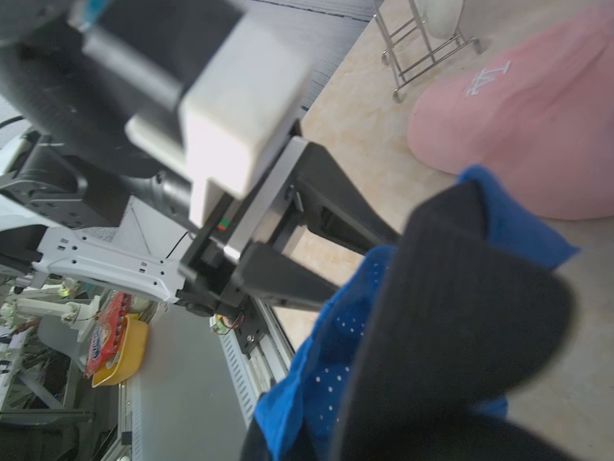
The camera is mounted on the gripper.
What's the depth to point [538, 94] in metres? Round it.
Answer: It's about 0.26 metres away.
Is point [276, 274] more than 0.05 metres from where the picture was taken? True or false?
Answer: true
Give the depth of point [273, 405] relative to the camera. (in metres) Round it.
Answer: Roughly 0.08 metres from the viewpoint.
Say which is more distant from the camera: point [225, 439] or point [577, 98].
Answer: Point [225, 439].
